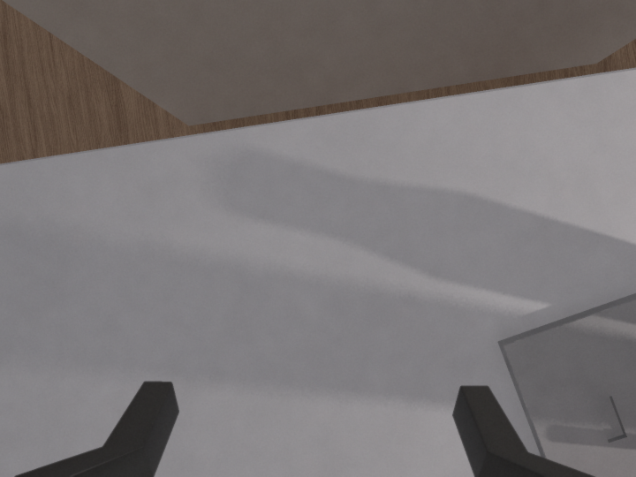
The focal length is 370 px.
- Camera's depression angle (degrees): 86 deg
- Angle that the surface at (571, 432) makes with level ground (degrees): 0 deg
